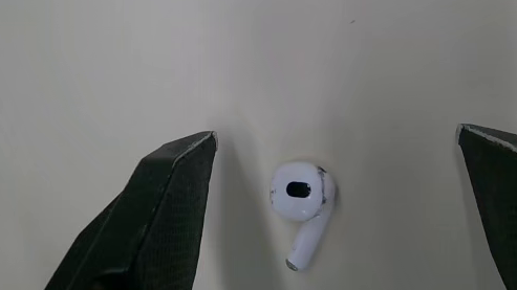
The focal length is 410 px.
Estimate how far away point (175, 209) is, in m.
0.074
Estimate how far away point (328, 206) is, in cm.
10.6
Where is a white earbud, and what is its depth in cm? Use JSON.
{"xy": [301, 188], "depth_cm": 10.4}
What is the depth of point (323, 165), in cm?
10.7
